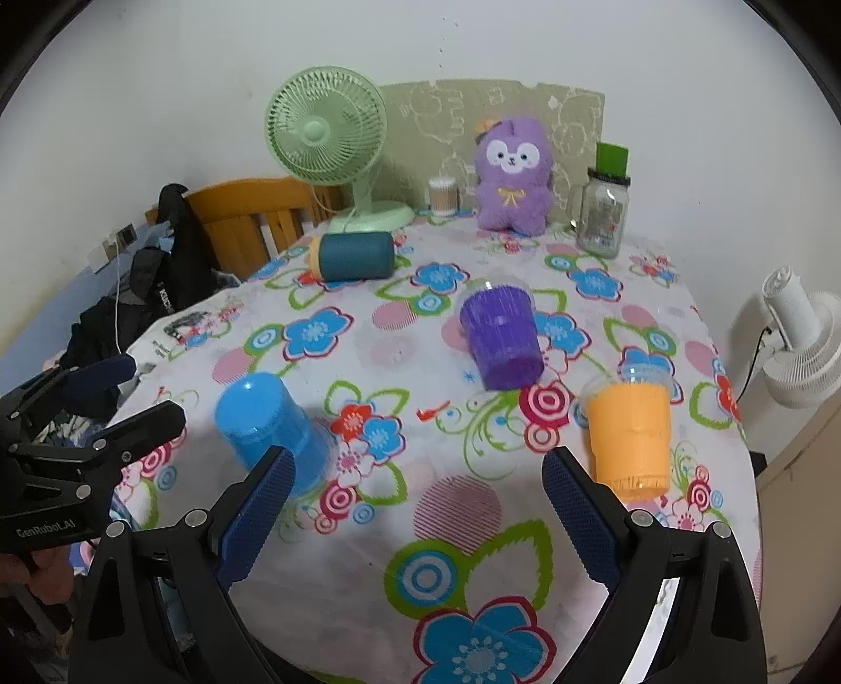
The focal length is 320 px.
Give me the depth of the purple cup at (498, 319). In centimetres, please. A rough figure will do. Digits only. 26
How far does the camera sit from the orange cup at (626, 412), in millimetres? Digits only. 175
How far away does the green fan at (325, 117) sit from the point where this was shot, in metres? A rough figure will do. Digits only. 0.37
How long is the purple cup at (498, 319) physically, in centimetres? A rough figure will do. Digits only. 9
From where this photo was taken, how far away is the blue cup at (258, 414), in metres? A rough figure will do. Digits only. 0.18
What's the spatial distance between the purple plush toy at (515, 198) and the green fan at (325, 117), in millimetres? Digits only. 331
